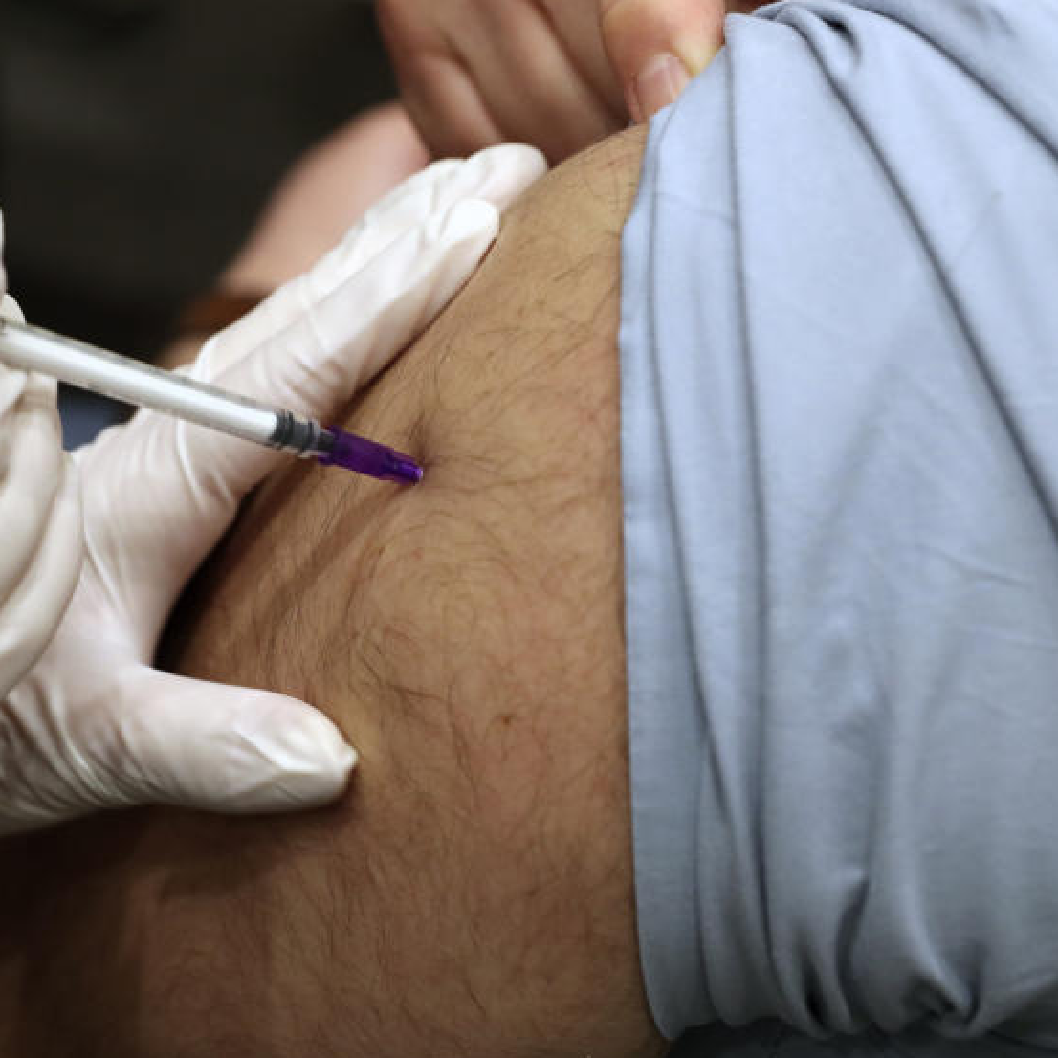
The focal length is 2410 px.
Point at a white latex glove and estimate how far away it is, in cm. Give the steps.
Pixel: (186, 513)
Edge pixels: (14, 829), (484, 152)
Size in pixels = √((484 − 14)² + (829 − 152)²) = 824 px
True size ≈ 15.7 cm
Depth = focal length × true size ÷ size in pixels = 2410 × 15.7 ÷ 824 = 45.9 cm
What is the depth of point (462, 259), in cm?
45.1
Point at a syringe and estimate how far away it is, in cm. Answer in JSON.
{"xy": [161, 389], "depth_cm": 42.6}
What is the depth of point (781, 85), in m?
0.418
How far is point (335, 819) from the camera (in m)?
0.434
